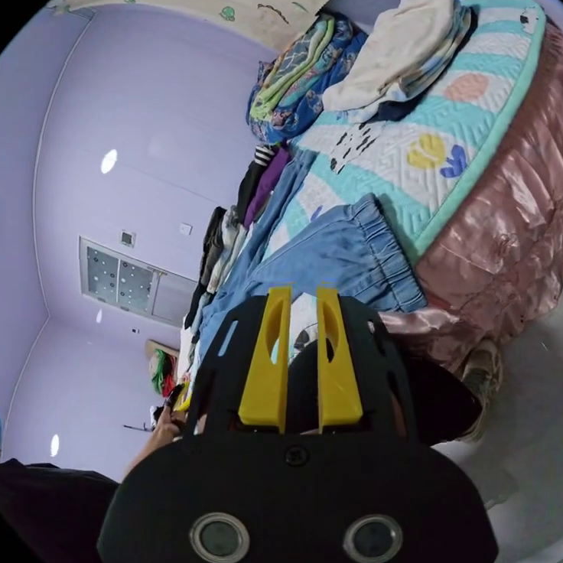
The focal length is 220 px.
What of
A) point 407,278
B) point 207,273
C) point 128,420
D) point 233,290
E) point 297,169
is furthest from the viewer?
point 128,420

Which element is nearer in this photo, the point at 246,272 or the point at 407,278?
the point at 407,278

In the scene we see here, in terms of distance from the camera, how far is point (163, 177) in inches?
55.58

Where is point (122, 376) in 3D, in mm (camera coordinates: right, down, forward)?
(-2052, 1157, 2178)

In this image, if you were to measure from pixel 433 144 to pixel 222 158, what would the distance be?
1.551m

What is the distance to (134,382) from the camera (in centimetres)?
221.9

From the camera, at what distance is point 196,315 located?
100.9 cm

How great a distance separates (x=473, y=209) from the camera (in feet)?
0.530

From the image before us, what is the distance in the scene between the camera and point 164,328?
7.815 ft

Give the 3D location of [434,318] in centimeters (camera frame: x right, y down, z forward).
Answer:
(19.5, 4.6, 22.9)

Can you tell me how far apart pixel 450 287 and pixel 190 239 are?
1.869 metres

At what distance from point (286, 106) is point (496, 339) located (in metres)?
0.931

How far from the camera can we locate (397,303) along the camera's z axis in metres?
0.204

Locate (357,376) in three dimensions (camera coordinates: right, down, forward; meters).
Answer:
(0.026, 0.033, 0.067)

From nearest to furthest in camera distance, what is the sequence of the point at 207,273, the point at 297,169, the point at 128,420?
the point at 297,169 → the point at 207,273 → the point at 128,420

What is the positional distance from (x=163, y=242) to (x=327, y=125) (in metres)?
1.687

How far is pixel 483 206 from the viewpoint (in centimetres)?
15.6

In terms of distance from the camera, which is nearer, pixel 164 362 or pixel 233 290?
pixel 233 290

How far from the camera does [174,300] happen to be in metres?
2.160

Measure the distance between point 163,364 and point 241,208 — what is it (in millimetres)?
2384

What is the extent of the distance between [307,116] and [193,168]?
3.638 ft

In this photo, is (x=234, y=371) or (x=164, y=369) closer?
(x=234, y=371)

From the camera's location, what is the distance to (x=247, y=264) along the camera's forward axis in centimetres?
56.0
